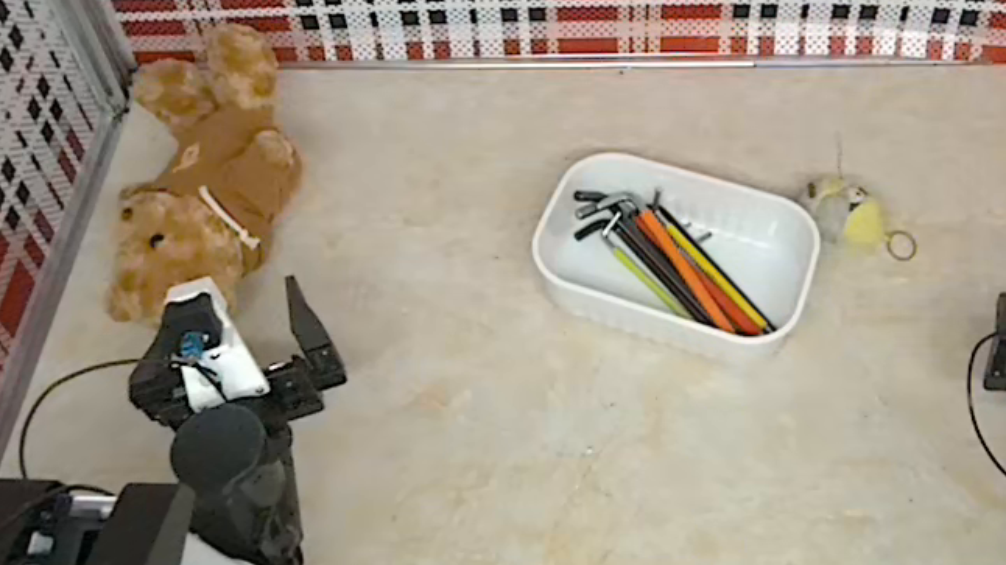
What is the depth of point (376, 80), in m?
1.28
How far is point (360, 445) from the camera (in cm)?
96.8
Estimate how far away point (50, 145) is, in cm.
115.8
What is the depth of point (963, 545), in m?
0.91
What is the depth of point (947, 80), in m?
1.28
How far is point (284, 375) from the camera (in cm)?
80.3
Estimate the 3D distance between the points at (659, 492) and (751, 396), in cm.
12.1
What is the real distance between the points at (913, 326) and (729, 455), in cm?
21.7
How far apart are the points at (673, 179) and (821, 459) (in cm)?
28.6
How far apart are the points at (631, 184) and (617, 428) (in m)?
0.25
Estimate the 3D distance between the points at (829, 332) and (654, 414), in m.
0.18
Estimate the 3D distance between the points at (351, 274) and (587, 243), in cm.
22.6
